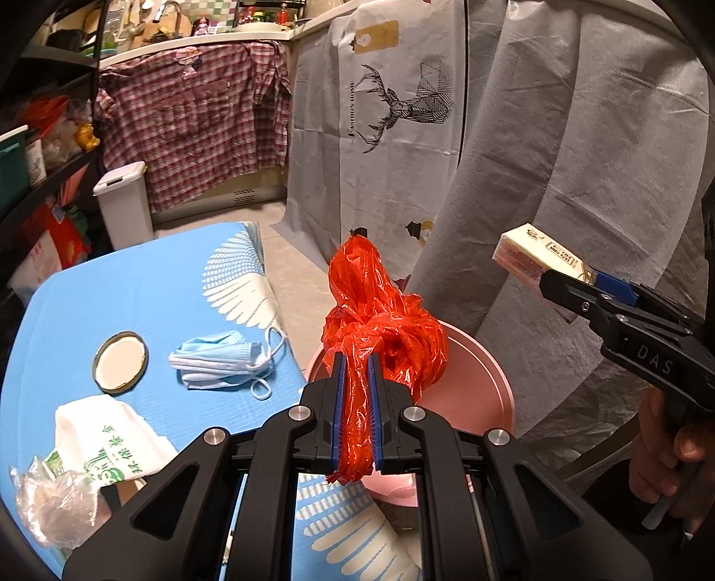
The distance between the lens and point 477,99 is 30.2cm.
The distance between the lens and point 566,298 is 12.5cm.
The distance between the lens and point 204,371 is 20.6cm.
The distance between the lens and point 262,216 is 114.0cm.
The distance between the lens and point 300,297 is 78.2cm.
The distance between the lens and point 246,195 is 117.6cm.
